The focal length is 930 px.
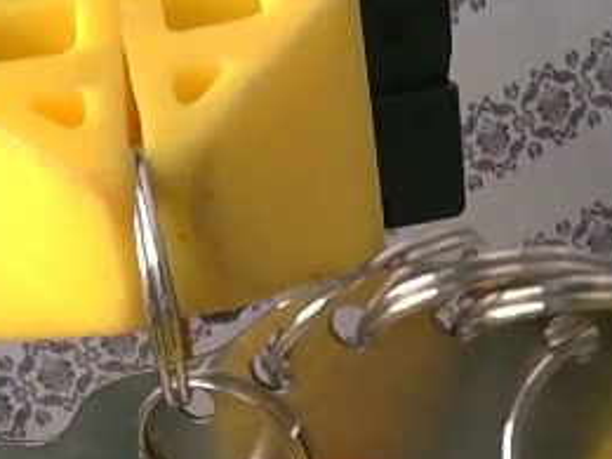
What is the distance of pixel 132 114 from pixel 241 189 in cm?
1.2

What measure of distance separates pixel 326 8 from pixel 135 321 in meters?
0.036

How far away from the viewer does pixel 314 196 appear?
94 millimetres

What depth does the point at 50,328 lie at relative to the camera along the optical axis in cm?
9.2

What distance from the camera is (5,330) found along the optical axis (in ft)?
0.315

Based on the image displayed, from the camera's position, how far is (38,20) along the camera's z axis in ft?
0.323

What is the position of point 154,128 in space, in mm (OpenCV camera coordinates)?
(-13, -9, 83)

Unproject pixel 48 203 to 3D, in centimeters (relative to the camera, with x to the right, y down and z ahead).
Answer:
(-2.3, -0.2, 8.4)

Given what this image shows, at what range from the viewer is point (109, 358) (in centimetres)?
76.8

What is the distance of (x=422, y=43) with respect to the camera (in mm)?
159

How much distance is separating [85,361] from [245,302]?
2.316 ft

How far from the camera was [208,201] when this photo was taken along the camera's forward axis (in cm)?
8.3

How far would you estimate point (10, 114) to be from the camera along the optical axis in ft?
0.281

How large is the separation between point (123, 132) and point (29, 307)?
2.1cm

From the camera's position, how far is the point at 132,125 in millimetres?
87

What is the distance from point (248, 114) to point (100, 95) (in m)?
0.014

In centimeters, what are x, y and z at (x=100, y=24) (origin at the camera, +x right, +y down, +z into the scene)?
(-2.1, -2.0, 9.6)
